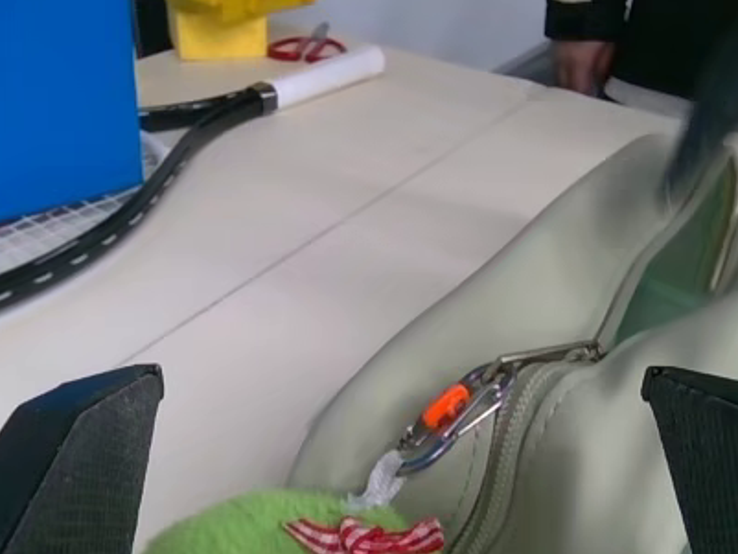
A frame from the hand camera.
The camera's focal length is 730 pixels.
<question>Camera distance of pixel <328, 262> in mm? No need to be exact. Leave out the unit.</question>
<answer>466</answer>
<question>Depth reading at pixel <389, 194> in mm? No need to be exact. Leave out the unit.</question>
<answer>551</answer>
<question>Checking: how far is pixel <269, 56> from my camera right now in mm? No need to be exact. Leave out the unit.</question>
<answer>820</answer>
<question>How much further from the camera does pixel <151, 376> appear to be than pixel <34, 479> in mm? No need to be exact. Leave out the unit.</question>
<answer>28</answer>
<question>Which is farther away in this picture, pixel <92, 321> or pixel <532, 472>?</question>
<answer>pixel <92, 321></answer>
